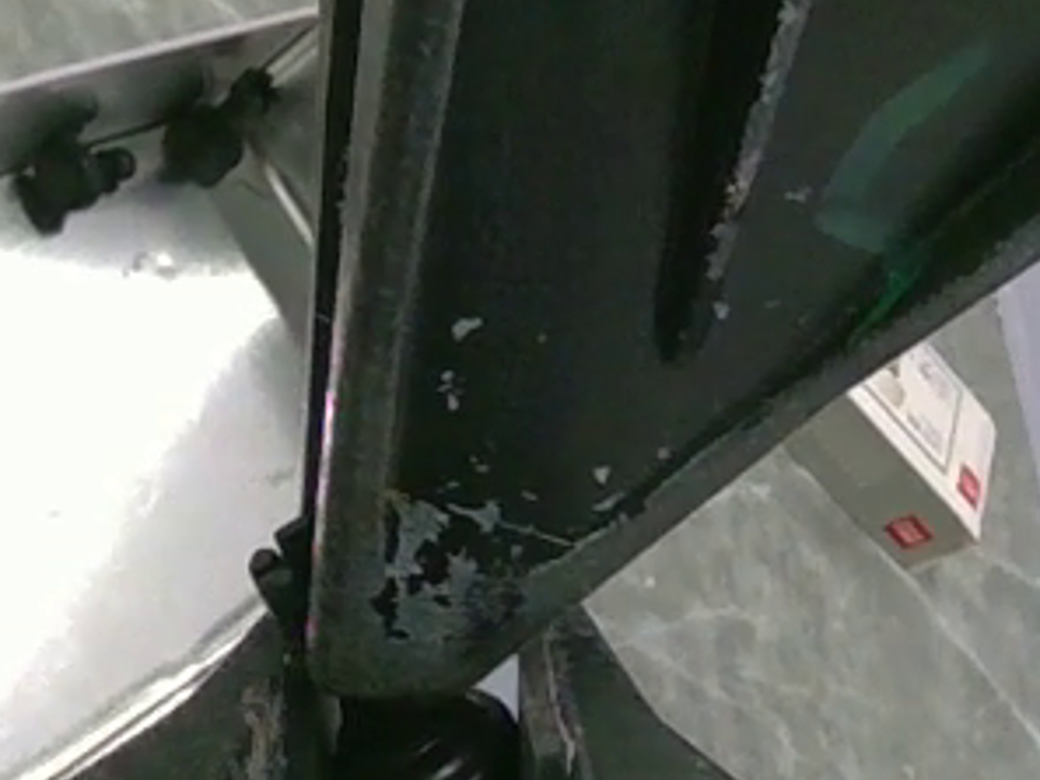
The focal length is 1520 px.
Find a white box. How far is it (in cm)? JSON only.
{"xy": [905, 438], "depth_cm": 48.5}
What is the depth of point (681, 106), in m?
0.098
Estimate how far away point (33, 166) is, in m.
0.330
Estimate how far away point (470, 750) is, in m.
0.120
